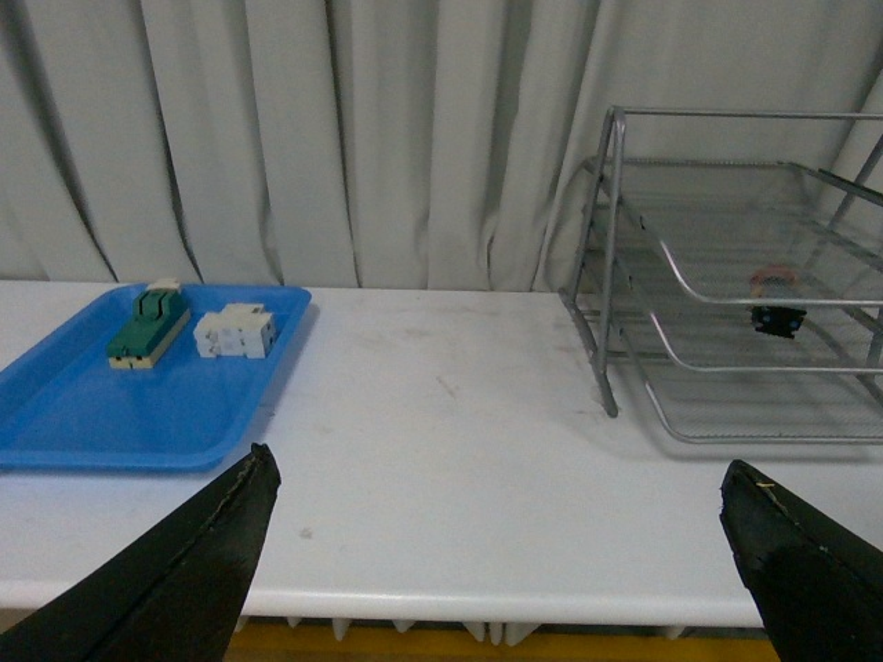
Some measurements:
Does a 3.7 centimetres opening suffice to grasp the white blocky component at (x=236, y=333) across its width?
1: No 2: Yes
1: No
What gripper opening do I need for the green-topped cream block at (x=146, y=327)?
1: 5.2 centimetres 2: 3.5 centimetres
1: 5.2 centimetres
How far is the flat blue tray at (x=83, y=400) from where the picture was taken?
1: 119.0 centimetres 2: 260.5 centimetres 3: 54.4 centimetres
3: 54.4 centimetres
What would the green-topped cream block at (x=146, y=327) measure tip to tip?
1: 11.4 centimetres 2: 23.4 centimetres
1: 11.4 centimetres
